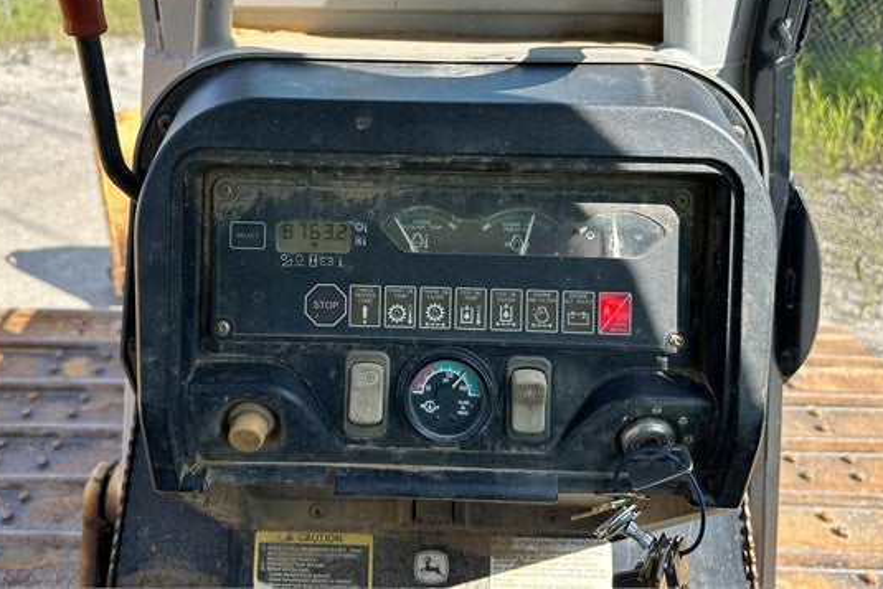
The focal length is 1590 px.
(1) distance camera the control console
Solution: About 1.095 metres
(2) the depth at the black cable?
Solution: About 1.070 metres
(3) What's the depth to the black instrument panel?
Solution: About 1.091 metres
(4) Give an estimate of the distance between the control console at pixel (448, 278) and the black cable at pixel (687, 474).
Solution: About 0.208 metres
(5) Could you work out the distance between the control lever at pixel (84, 28) and the black instrument panel at pixel (449, 256)?
Solution: About 0.293 metres
(6) Range to the control lever at pixel (84, 28)?
Solution: About 1.086 metres
(7) Now find how far pixel (662, 286) is from pixel (169, 193).
Solution: About 0.341 metres
